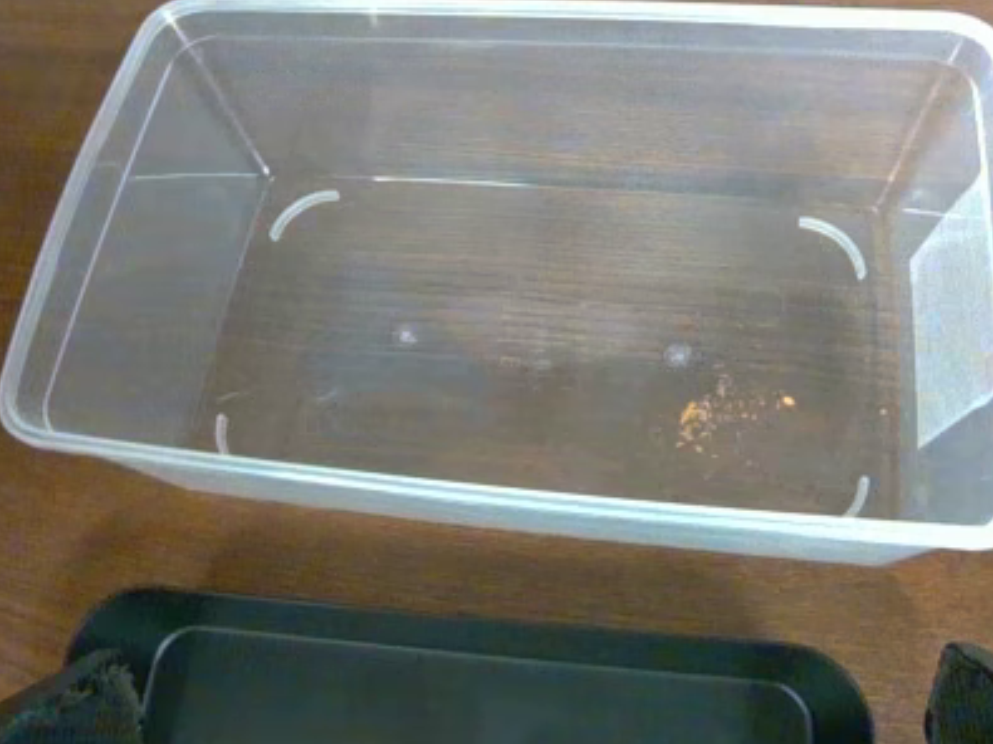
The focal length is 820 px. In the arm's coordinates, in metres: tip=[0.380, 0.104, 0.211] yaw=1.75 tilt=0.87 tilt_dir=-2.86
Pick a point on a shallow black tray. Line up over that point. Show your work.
Shallow black tray: at (363, 730)
Going straight down, the gripper lands at: (607, 733)
Error right in the picture ≈ -0.089 m
Error up in the picture ≈ 0.000 m
Picture right, in the arm's axes = (cos(yaw), sin(yaw)) = (cos(1.75), sin(1.75)) = (-0.178, 0.984)
Picture up, in the arm's axes = (-sin(yaw), cos(yaw)) = (-0.984, -0.178)
Move = error right × picture right + error up × picture up = -0.089 × (-0.178, 0.984) + 0.000 × (-0.984, -0.178) = (0.016, -0.088) m
Target = tip + move = (0.380, 0.104) + (0.016, -0.088) = (0.396, 0.016) m
Length of the move = √(0.016² + (-0.088)²) = 0.089 m
Lined up to begin with (within 0.02 m)? 0.089 ≥ 0.02, so no
